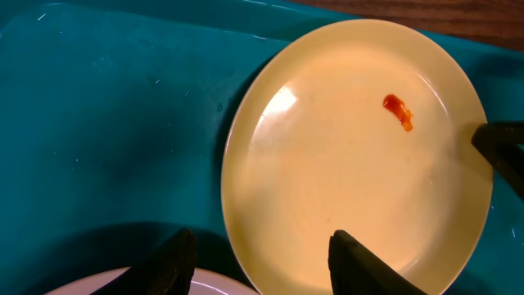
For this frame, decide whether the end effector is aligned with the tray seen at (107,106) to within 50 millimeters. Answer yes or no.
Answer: no
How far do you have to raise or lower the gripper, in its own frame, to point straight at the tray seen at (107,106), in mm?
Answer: Move the gripper 31 millimeters up.
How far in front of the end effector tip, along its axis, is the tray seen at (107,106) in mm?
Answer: 63 millimeters in the pointing direction.
